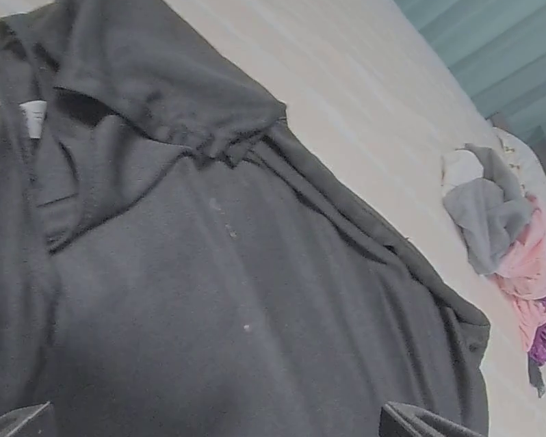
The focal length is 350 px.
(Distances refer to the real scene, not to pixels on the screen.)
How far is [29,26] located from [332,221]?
254mm

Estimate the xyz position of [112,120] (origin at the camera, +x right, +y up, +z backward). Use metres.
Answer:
(-0.089, 0.057, -0.185)

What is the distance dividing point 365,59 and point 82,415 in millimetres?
578

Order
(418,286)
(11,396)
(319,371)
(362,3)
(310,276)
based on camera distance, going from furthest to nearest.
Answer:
(362,3)
(418,286)
(310,276)
(319,371)
(11,396)

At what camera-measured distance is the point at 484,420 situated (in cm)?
35.1

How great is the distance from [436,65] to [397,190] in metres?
0.821

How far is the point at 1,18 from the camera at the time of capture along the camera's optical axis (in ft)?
0.507

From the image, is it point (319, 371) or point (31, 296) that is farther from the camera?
point (319, 371)

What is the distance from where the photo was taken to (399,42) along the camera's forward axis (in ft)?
2.548

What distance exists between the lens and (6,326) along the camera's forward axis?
0.115 metres

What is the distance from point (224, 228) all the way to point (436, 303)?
10.58 inches

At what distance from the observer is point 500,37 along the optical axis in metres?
1.316

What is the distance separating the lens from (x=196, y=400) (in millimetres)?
159

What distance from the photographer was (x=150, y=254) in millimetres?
174

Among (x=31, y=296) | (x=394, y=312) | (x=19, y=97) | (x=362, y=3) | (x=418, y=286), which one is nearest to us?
(x=31, y=296)

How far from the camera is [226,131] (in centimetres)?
22.7

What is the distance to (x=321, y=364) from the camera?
224 millimetres

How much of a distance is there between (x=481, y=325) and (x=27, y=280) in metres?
0.465

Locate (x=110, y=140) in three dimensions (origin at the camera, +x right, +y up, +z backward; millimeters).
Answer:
(-88, 44, -180)

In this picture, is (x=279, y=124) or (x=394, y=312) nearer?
(x=279, y=124)

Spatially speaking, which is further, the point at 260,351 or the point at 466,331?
the point at 466,331

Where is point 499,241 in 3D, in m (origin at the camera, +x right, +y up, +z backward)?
(0.350, -0.031, -0.506)

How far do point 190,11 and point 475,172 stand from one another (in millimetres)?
501
